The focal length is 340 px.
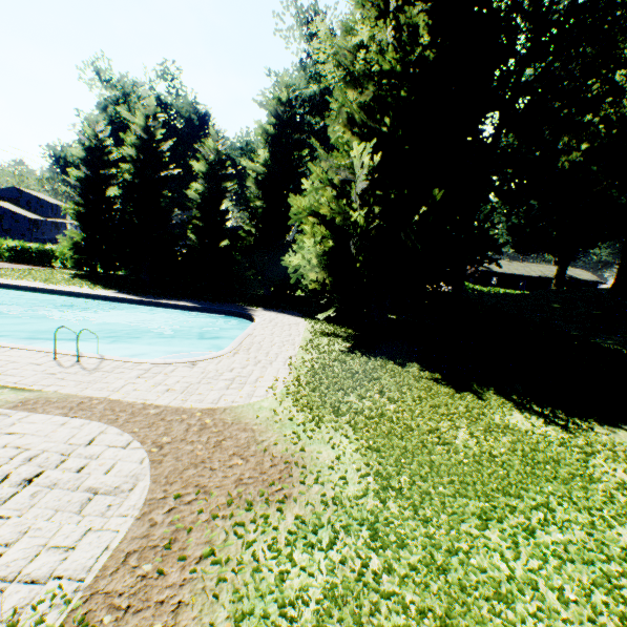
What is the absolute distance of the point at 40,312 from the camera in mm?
20735

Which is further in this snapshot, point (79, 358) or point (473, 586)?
point (79, 358)

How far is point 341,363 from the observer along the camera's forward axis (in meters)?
12.4

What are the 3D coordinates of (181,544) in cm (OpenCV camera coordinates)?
(-173, 302, 441)

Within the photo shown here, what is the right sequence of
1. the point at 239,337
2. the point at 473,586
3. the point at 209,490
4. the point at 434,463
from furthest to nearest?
1. the point at 239,337
2. the point at 434,463
3. the point at 209,490
4. the point at 473,586

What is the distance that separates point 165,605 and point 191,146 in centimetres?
5124

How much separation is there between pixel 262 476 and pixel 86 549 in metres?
2.56

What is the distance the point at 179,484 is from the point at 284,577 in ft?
7.70

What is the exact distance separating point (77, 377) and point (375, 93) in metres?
16.3

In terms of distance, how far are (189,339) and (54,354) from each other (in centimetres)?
1035

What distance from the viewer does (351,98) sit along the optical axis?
17.5 meters

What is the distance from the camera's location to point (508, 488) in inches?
245

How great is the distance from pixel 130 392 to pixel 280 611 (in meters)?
6.49

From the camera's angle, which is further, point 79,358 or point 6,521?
point 79,358

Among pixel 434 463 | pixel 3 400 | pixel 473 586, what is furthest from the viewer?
pixel 3 400

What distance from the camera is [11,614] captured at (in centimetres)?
336

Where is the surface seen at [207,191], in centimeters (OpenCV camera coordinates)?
(-857, -984, 2725)

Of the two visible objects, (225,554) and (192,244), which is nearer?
(225,554)

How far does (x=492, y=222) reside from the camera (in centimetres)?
1489

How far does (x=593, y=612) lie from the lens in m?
4.07

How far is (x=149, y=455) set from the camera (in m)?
6.12

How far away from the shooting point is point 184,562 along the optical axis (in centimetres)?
417

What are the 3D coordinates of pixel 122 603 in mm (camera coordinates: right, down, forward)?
(-2055, 3122, 3638)
